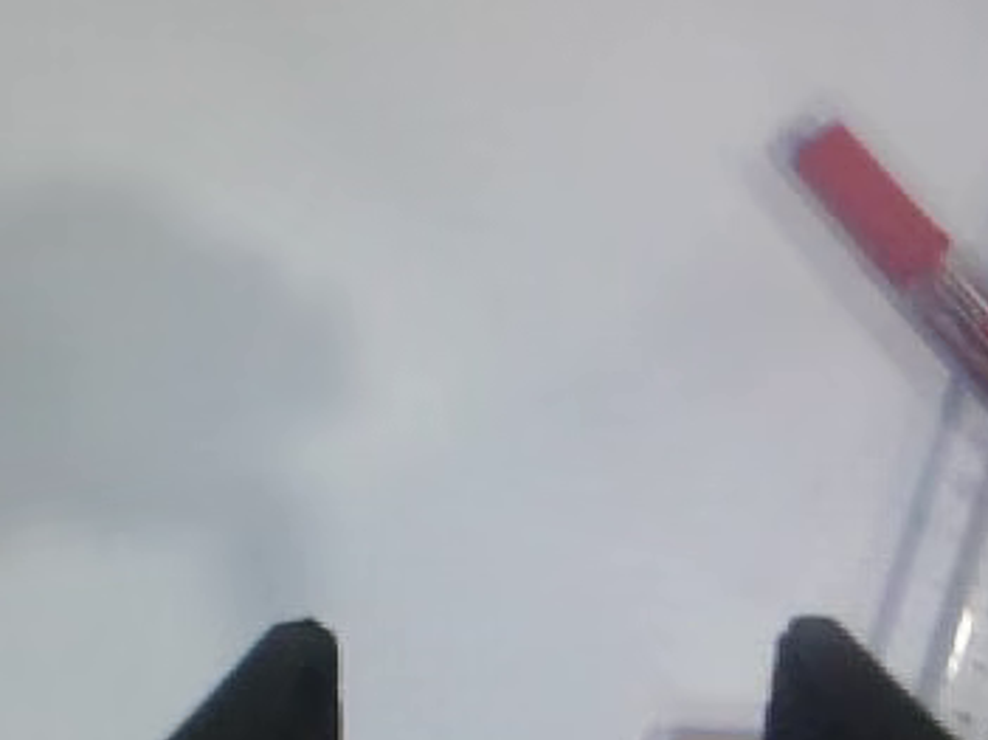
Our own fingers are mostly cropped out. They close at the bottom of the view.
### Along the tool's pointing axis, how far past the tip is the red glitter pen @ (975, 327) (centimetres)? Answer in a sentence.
Counting only the direction the gripper points, the red glitter pen @ (975, 327) is ahead of the jaw tips by 14.3 cm.

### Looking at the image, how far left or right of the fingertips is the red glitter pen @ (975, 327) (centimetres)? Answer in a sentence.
Relative to the jaws, the side-to-side position of the red glitter pen @ (975, 327) is 8.0 cm to the right.

